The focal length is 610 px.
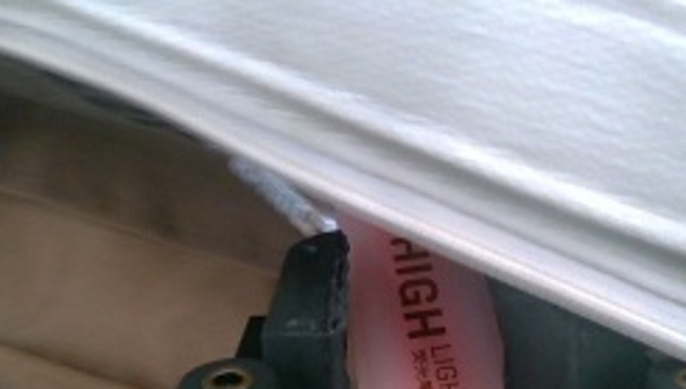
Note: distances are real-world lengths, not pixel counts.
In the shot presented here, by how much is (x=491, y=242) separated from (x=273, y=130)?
29 mm

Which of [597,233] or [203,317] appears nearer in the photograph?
[597,233]

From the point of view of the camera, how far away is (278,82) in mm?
72

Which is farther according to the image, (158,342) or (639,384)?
(158,342)

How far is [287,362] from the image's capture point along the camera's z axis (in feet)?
0.216

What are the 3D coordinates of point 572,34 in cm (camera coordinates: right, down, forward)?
(2.5, -1.7, 6.6)

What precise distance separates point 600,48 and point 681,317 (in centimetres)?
3.1

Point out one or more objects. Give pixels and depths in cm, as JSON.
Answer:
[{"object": "pale highlighter", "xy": [438, 384], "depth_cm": 8.1}]

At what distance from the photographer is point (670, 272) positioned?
6.7 centimetres

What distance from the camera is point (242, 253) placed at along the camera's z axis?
134 millimetres

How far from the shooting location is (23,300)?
131 millimetres

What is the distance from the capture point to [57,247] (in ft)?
0.444

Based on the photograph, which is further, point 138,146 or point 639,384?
point 138,146

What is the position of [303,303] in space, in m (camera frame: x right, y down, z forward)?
(-0.005, 0.013, 0.073)

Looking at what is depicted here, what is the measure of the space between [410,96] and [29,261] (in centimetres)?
10.3

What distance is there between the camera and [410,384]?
0.266ft

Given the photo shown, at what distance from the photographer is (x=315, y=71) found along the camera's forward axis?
2.80 inches
